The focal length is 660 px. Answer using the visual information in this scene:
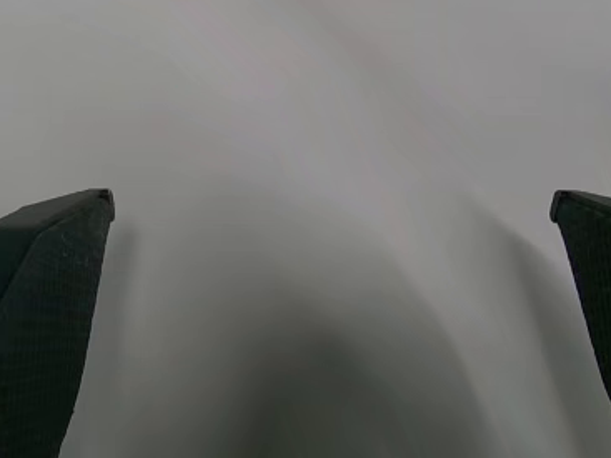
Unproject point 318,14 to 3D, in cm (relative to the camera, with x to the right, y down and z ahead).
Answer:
(0.4, -6.0, 17.8)

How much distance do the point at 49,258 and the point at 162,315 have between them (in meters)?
0.040

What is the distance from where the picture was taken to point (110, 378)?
0.107 metres

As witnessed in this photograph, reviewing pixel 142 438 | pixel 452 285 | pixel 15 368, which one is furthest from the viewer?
pixel 452 285

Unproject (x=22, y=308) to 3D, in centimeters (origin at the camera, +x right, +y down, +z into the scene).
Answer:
(-3.0, 0.8, 6.9)

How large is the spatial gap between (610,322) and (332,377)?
0.043m

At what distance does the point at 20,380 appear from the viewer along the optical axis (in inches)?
2.68

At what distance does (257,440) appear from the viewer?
104 mm

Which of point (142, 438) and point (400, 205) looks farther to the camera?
point (400, 205)

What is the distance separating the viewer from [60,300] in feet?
0.262

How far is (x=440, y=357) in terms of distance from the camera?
11.4 centimetres

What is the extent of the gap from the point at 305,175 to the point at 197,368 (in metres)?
0.048

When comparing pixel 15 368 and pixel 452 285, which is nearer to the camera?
pixel 15 368

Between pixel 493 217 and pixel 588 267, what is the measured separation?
0.128 ft

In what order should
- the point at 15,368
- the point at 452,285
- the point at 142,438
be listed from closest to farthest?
the point at 15,368
the point at 142,438
the point at 452,285

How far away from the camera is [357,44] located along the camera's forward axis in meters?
0.170

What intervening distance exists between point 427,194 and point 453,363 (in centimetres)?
3.8

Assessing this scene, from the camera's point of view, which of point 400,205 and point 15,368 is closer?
point 15,368

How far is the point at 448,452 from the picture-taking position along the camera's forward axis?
4.08 inches

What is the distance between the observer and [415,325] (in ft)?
0.385

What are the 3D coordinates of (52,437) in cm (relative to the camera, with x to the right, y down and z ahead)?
(-2.9, 2.4, 7.6)

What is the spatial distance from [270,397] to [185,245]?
0.033 m

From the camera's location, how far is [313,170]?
13.9 centimetres
